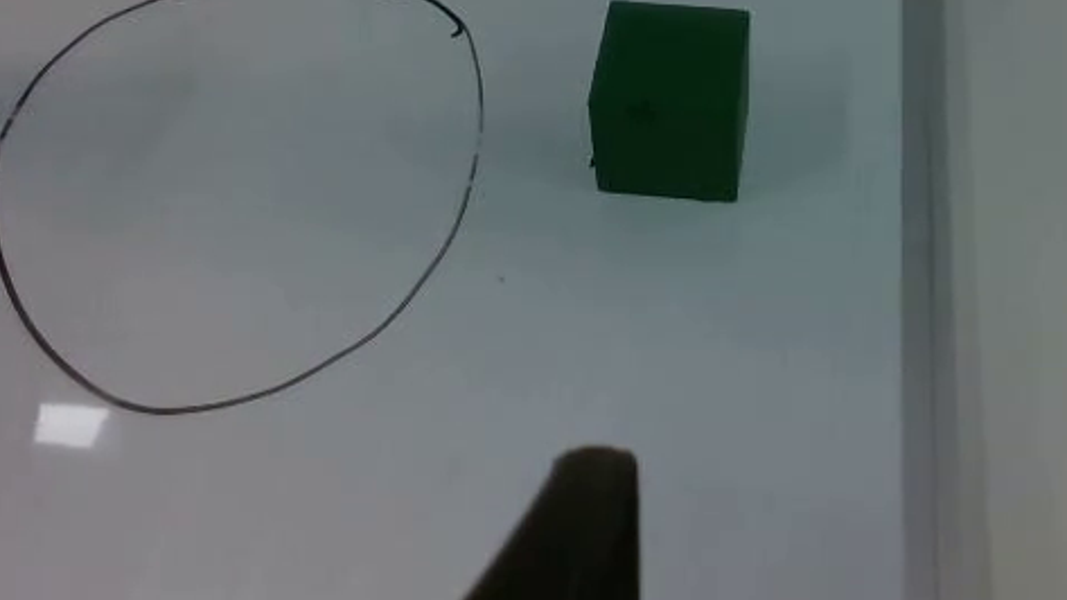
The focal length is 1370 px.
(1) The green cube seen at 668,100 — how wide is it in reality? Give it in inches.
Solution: 2.0 inches
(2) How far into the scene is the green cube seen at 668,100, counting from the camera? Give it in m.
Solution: 0.449 metres
